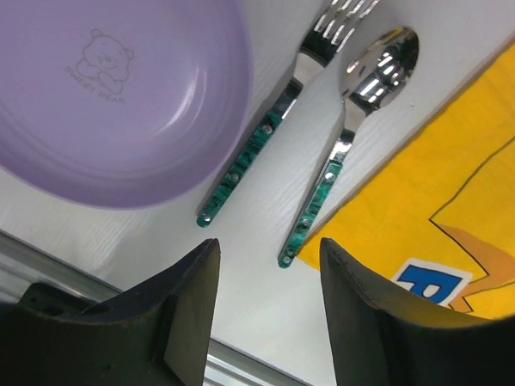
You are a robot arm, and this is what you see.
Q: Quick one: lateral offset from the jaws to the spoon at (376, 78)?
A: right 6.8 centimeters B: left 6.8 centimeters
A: A
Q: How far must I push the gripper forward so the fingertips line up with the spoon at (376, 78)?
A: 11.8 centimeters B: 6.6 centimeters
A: A
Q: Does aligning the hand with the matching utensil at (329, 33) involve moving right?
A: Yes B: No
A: A
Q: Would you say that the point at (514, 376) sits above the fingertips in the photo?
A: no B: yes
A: A
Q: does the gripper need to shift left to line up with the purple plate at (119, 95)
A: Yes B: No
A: A
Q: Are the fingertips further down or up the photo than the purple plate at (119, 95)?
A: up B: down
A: B
